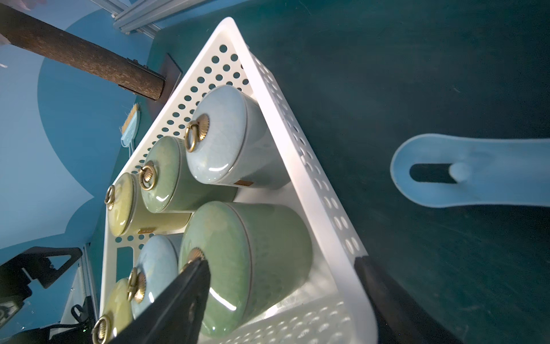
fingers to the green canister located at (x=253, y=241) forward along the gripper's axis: 2.6cm
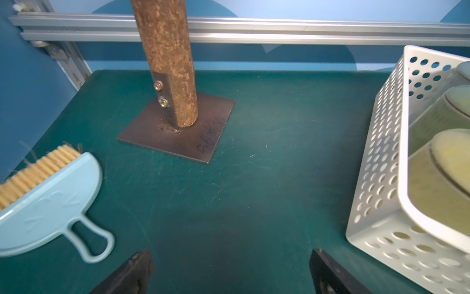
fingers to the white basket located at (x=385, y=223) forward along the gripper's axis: 2.8cm
